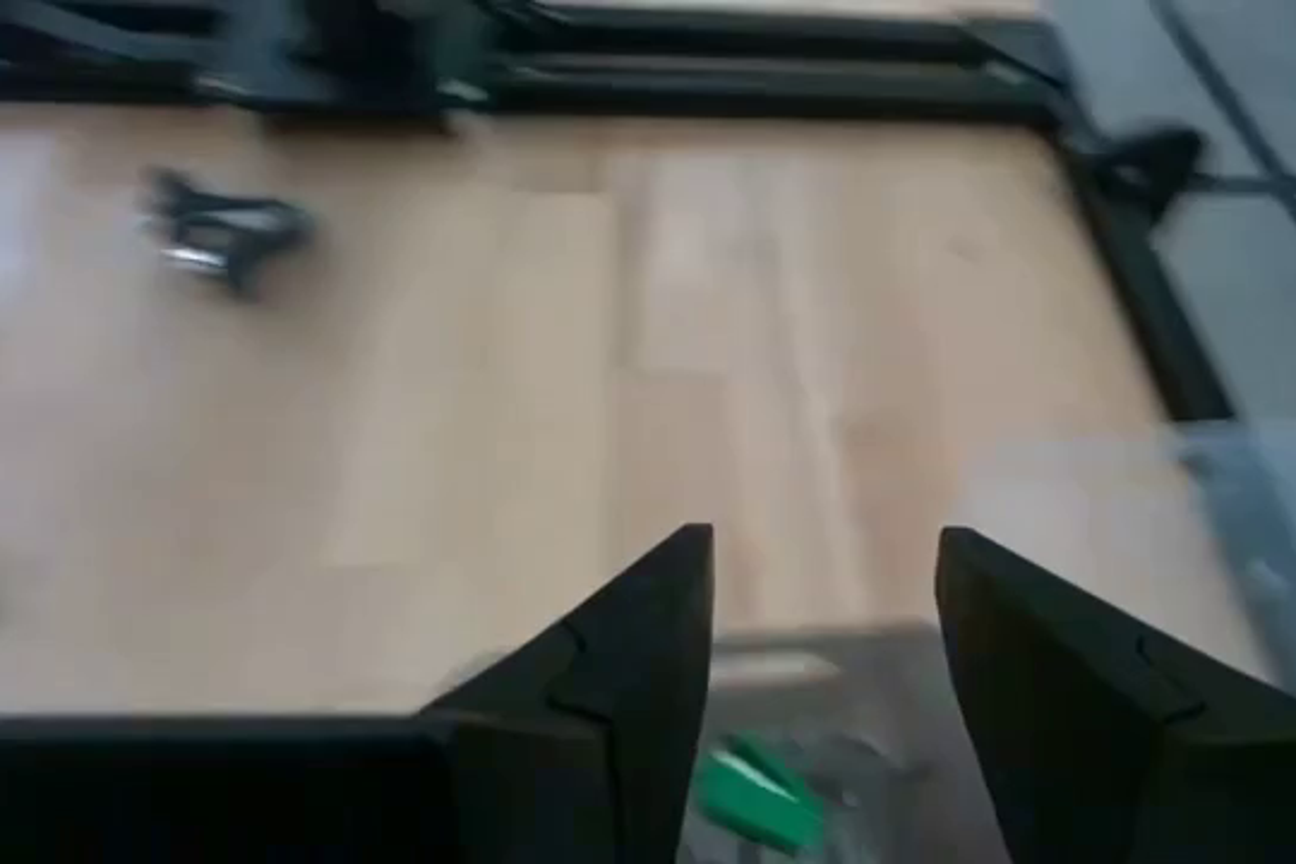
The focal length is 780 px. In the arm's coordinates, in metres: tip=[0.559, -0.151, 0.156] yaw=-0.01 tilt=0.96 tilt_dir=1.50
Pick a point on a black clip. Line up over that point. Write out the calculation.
Black clip: at (224, 231)
Where the gripper would land: (755, 774)
Gap right in the picture ≈ -0.228 m
Gap up in the picture ≈ 0.208 m
Picture right, in the arm's axes = (cos(yaw), sin(yaw)) = (cos(-0.01), sin(-0.01)) = (1.000, -0.010)
Picture up, in the arm's axes = (-sin(yaw), cos(yaw)) = (0.010, 1.000)
Move = gap right * picture right + gap up * picture up = -0.228 * (1.000, -0.010) + 0.208 * (0.010, 1.000) = (-0.226, 0.210) m
New position = tip + move = (0.559, -0.151) + (-0.226, 0.210) = (0.333, 0.059) m
Distance to move = sqrt((-0.226)^2 + 0.210^2) = 0.309 m
Lined up to begin with (within 0.02 m)? 0.309 >= 0.02, so no
